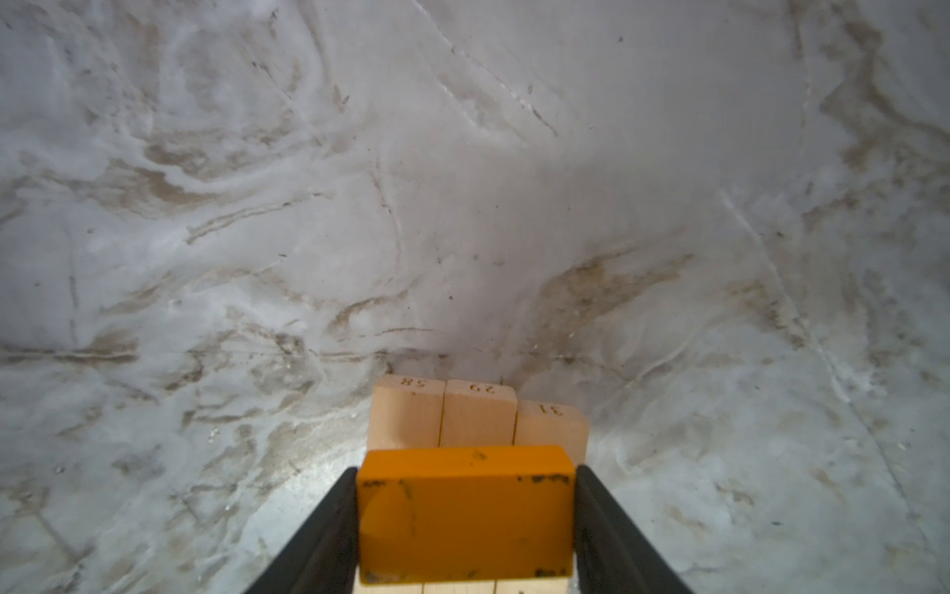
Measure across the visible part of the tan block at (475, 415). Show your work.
True span ≈ 2.4 cm
Edges: (443, 412), (515, 420)
Span in the image = √((515 − 443)² + (420 − 412)²) = 72 px
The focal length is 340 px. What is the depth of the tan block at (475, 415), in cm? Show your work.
Distance from the camera = focal length × true span / span in the image = 340 × 2.4 / 72 = 11.3 cm
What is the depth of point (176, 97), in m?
0.123
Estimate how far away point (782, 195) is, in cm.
12.0
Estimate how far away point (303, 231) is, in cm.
12.5
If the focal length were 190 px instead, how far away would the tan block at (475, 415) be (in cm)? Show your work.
Distance from the camera = focal length × true span / span in the image = 190 × 2.4 / 72 = 6.3 cm
